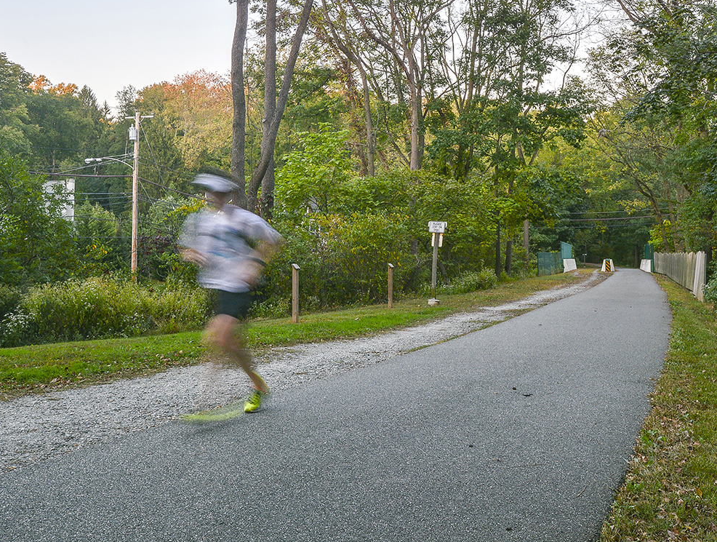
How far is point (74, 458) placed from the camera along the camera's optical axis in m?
3.84

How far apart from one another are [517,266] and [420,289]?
20.0m

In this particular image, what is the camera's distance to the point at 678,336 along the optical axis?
9810mm

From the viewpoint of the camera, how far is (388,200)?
20.7 m

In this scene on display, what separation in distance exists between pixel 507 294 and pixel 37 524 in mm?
18345

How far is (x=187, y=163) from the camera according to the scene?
44.0 meters

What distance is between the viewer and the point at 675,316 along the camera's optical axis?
13.2m

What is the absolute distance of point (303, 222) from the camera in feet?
55.0

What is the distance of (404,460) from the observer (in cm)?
386

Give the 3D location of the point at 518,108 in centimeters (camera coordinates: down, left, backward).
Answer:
(-684, -670, -2383)

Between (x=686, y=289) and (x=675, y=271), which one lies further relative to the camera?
(x=675, y=271)

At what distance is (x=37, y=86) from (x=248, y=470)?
61708mm

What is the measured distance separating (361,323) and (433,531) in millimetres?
8395

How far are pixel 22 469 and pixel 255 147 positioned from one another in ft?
128

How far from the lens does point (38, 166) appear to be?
1795 inches

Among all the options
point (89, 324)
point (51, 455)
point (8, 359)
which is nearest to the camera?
point (51, 455)

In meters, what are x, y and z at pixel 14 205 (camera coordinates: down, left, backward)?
(-1.65, 8.66, -14.26)

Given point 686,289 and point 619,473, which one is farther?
point 686,289

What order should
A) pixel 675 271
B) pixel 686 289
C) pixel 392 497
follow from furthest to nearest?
pixel 675 271, pixel 686 289, pixel 392 497

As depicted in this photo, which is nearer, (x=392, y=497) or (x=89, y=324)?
(x=392, y=497)

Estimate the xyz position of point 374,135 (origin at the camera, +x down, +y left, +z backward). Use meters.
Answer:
(-6.21, -0.72, -26.01)

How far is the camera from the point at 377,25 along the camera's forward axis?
79.0 ft

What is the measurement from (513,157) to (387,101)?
6.69 metres
